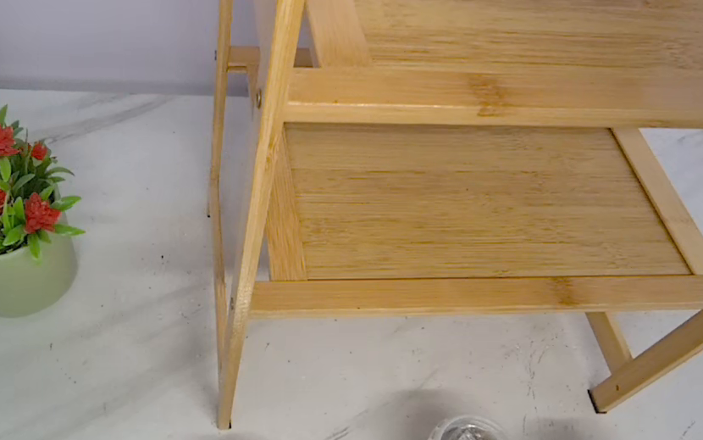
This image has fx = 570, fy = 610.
Prompt: Could you estimate how far the spot at column 485, row 229 is from the camera (cm)?
Response: 40.5

Prompt: Which is more close to camera, the spot at column 222, row 395 or the spot at column 281, row 6?
Response: spot at column 281, row 6

Prompt: Which is nearest the camera out of the spot at column 112, row 428 and the spot at column 429, row 0?
Response: spot at column 429, row 0

Prompt: What's the distance from my viewpoint to the spot at column 184, row 331 (cm)?
Response: 48.8

Prompt: camera to the spot at column 473, row 268 distance pls
Use cm.
Response: 38.2

